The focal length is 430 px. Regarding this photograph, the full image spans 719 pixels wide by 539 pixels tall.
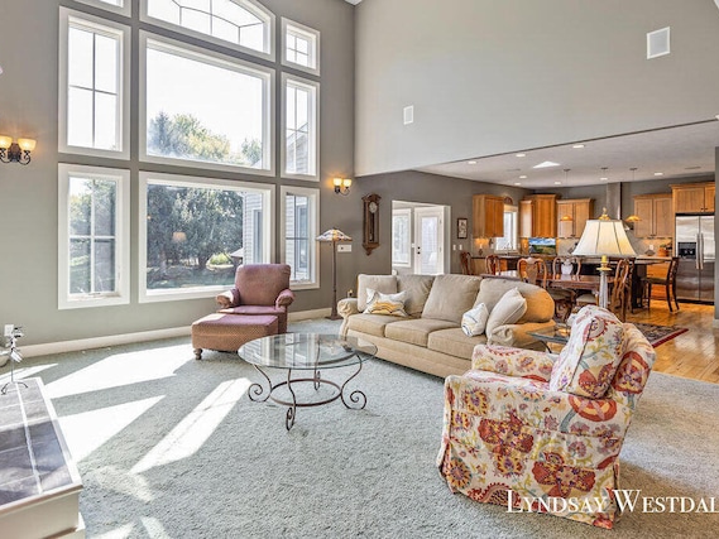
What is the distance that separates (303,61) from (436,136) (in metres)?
2.67

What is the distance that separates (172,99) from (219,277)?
8.14 ft

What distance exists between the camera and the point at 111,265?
520cm

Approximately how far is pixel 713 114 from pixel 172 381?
542 cm

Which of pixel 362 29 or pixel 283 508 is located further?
pixel 362 29

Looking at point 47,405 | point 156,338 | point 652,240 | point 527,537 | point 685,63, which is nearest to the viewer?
point 527,537

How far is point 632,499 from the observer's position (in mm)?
2134

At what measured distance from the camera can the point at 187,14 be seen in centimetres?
573

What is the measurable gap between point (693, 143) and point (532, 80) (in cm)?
238

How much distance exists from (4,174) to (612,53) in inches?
254

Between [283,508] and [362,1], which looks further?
[362,1]

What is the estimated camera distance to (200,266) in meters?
6.02

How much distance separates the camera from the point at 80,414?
3.06 metres

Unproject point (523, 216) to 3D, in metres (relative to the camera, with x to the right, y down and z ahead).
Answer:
(4.00, -1.29, 10.53)

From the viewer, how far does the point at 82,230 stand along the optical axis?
16.3ft

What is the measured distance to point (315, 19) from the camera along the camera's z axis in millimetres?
6968

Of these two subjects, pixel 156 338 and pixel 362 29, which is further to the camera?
pixel 362 29

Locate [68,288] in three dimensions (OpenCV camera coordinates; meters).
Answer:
(-3.32, 0.22, 4.84)

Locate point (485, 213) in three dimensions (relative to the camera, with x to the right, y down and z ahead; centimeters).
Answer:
(270, -119, 924)

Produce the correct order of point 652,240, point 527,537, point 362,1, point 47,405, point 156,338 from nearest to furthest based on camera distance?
point 527,537 → point 47,405 → point 156,338 → point 362,1 → point 652,240

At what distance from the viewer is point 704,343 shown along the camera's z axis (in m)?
5.24

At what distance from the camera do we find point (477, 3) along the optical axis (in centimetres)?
566

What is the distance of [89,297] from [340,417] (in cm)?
371
